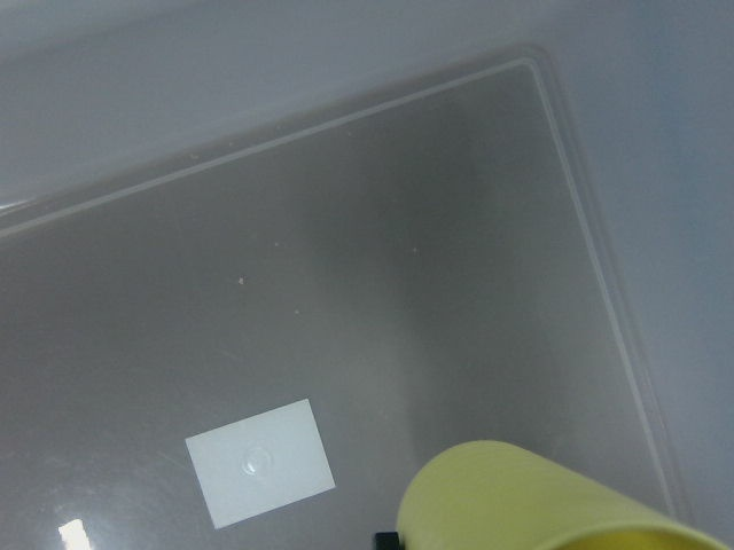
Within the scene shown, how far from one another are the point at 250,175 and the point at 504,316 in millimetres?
105

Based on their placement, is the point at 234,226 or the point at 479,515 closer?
the point at 479,515

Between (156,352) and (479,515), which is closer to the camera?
(479,515)

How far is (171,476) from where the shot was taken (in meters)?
0.19

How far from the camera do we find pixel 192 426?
0.611 ft

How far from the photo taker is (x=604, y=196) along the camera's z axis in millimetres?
201

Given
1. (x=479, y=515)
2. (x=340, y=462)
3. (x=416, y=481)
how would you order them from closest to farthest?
(x=479, y=515) < (x=416, y=481) < (x=340, y=462)

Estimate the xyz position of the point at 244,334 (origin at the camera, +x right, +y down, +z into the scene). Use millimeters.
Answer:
(-43, 20, 187)

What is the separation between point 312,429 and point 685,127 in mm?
181

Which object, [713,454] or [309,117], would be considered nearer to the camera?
[309,117]

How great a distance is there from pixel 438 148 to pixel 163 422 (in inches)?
5.38

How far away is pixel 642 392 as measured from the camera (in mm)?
207

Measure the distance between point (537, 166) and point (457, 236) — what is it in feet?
0.13

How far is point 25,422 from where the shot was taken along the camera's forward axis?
0.18 m

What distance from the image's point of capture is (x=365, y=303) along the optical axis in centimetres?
19.2

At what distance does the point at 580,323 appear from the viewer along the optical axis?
0.20m

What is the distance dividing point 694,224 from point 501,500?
136mm

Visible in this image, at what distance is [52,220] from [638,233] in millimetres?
210

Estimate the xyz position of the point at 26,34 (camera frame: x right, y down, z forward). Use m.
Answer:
(-0.111, -0.079, 0.173)

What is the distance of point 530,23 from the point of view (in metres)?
0.19

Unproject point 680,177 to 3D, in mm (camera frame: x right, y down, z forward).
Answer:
(121, -39, 205)

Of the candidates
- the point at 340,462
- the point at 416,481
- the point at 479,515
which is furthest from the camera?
the point at 340,462

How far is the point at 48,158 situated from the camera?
0.574 ft
